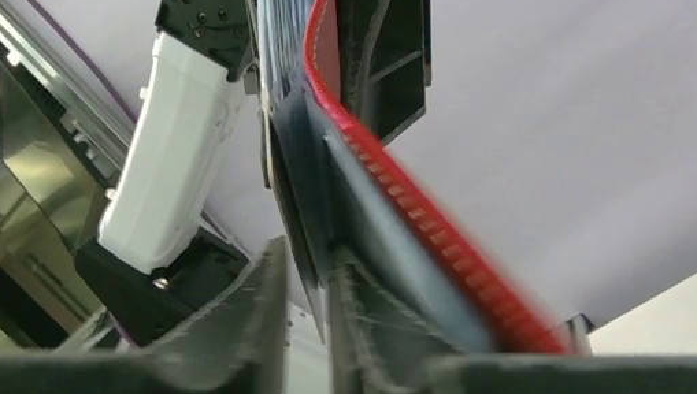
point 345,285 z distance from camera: 10.8 centimeters
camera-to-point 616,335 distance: 65.5 centimeters
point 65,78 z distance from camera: 73.3 centimeters
